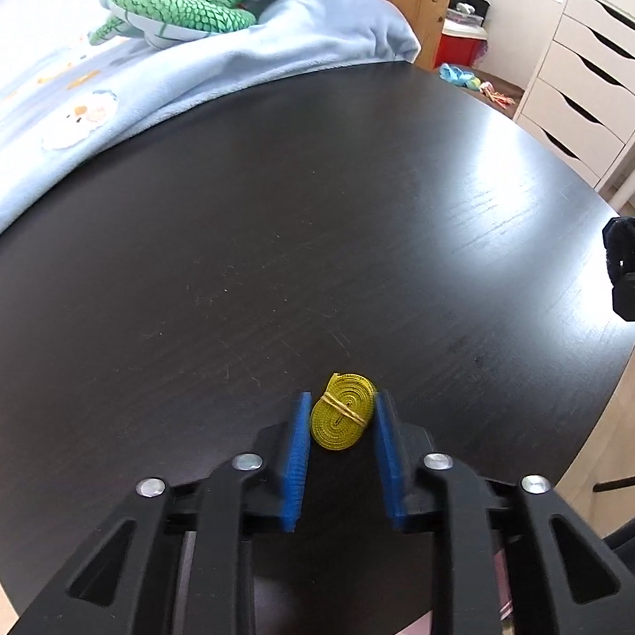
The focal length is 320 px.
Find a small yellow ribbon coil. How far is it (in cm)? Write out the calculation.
Pixel: (342, 413)
Edge pixels: (323, 448), (364, 377)
Apparent span = sqrt((364 - 323)^2 + (448 - 377)^2) = 82 px
Actual span ≈ 3.1 cm
Depth = focal length * actual span / apparent span = 320 * 3.1 / 82 = 12.1 cm
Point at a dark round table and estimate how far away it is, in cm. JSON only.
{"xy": [286, 205], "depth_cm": 17.3}
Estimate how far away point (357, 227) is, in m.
0.169
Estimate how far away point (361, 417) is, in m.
0.113
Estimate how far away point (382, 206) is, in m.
0.177
